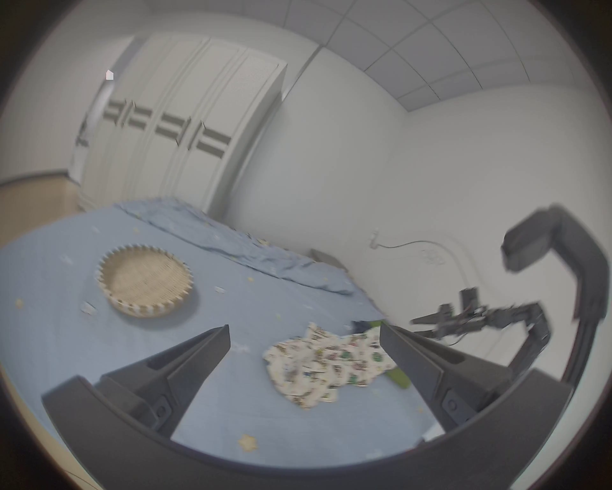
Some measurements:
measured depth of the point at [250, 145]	1541 millimeters
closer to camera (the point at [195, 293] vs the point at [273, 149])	the point at [195, 293]
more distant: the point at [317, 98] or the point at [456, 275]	the point at [317, 98]
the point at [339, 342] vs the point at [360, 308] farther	the point at [360, 308]
